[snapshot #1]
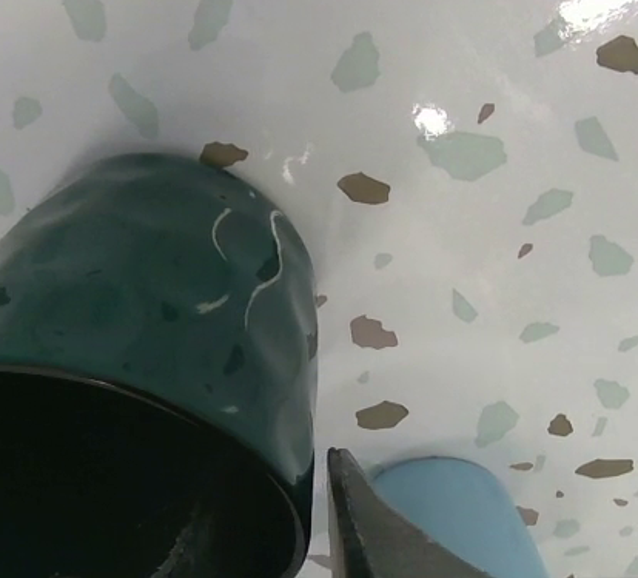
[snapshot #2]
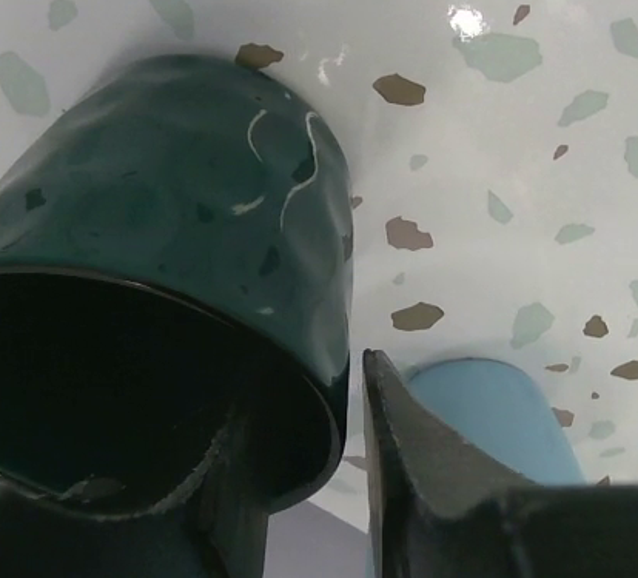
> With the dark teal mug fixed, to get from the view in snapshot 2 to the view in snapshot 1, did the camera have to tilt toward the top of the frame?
yes
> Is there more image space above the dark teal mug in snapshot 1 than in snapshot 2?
yes
